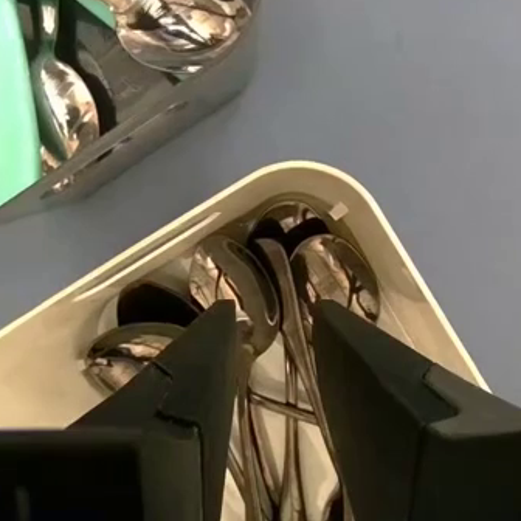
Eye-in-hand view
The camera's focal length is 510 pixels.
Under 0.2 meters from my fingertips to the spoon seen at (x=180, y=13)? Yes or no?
Yes.

